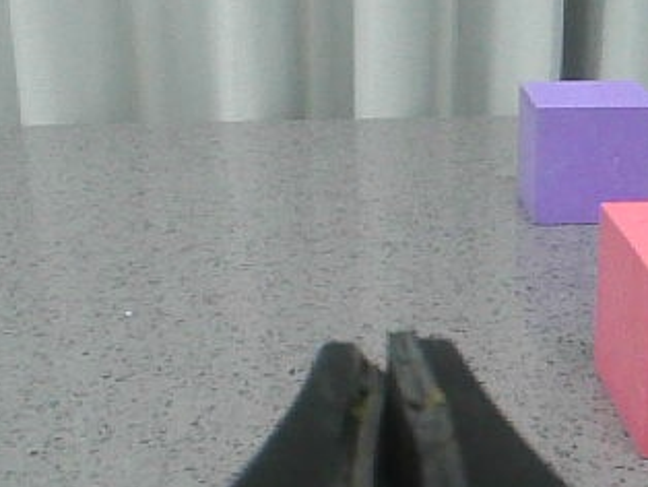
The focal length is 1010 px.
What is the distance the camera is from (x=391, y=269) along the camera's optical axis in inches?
17.52

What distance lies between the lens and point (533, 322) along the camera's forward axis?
38.9 centimetres

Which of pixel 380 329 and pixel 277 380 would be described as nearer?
pixel 277 380

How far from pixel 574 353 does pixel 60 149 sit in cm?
39.4

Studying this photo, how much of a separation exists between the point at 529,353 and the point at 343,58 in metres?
0.394

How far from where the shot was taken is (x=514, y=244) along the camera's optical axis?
18.45 inches

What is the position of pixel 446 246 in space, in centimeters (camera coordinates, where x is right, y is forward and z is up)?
(5.7, 46.9, -0.1)

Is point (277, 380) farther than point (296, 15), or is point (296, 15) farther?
point (296, 15)

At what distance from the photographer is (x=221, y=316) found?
0.407 metres

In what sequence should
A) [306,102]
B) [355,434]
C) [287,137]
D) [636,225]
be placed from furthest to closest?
1. [306,102]
2. [287,137]
3. [636,225]
4. [355,434]

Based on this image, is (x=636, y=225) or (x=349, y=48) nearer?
(x=636, y=225)

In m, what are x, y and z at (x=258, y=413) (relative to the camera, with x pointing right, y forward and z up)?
(-0.021, 0.336, -0.055)

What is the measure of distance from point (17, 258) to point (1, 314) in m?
0.063

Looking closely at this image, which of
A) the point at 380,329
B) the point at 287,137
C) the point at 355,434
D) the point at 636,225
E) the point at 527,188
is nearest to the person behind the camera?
the point at 355,434

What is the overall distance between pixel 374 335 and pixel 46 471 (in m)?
0.130

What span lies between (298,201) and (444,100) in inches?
8.85

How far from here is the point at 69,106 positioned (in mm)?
709

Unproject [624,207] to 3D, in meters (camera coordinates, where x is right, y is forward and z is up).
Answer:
(0.100, 0.332, 0.012)

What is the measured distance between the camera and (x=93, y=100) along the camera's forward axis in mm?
716

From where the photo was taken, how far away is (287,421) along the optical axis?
0.325 ft

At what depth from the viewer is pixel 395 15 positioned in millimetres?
683

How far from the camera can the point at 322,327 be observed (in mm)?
393

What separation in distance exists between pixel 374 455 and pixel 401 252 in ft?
1.189
